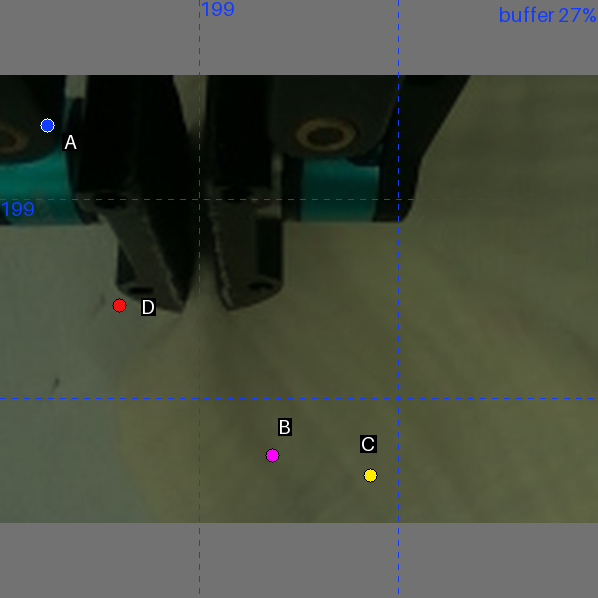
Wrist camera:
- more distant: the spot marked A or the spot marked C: The spot marked C.
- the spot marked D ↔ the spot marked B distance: 40mm.
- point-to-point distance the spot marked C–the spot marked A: 79mm.
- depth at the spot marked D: 128mm.
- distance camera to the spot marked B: 112mm.
